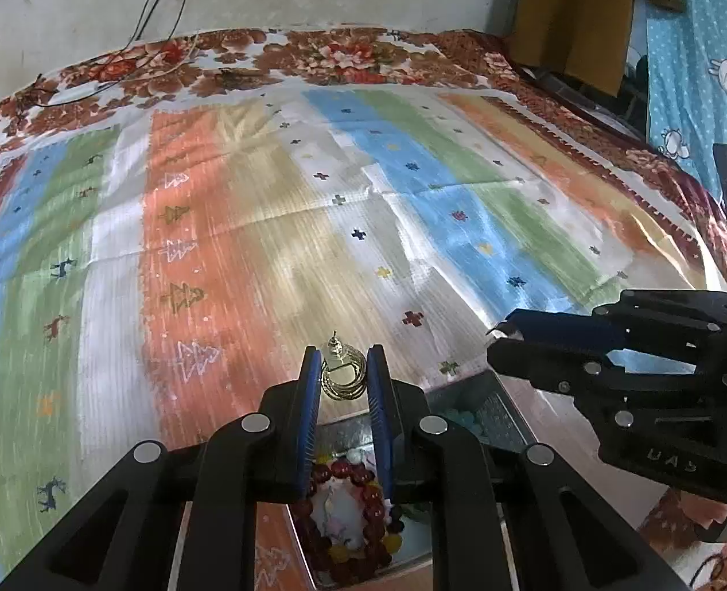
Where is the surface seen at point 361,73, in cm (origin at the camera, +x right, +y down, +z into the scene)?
(0.1, -55.8, 76.3)

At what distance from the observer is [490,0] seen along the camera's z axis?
3.106ft

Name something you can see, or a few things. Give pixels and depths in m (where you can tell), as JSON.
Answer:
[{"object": "floral blanket", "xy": [337, 54], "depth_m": 0.789}, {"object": "gold hoop earring", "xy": [342, 378]}, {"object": "dark red bead bracelet", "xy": [365, 542]}, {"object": "metal tin", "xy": [319, 562], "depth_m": 0.170}]

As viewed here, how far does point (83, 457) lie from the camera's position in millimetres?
177

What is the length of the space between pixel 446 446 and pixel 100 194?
50.6 centimetres

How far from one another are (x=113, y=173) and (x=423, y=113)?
1.939 ft

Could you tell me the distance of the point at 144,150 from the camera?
44.0 centimetres

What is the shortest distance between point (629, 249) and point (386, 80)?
2.217 feet

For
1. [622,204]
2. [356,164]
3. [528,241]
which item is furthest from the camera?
[622,204]

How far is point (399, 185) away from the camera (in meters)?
0.445

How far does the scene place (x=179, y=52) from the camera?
679 mm

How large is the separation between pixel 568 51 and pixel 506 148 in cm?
69.3

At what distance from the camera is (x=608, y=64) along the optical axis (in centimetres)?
68.3

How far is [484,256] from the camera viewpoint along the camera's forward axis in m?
0.389

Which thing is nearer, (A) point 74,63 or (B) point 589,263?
(B) point 589,263

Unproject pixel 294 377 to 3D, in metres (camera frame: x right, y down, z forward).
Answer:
(-0.052, 0.063, 0.261)

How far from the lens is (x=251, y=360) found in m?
0.266

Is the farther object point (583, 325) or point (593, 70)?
point (593, 70)
